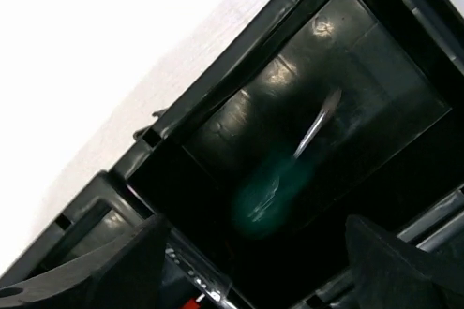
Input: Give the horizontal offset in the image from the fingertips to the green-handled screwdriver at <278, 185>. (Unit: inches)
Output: 0.6 inches right
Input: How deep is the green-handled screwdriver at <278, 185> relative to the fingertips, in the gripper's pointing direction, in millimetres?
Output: roughly 57 millimetres
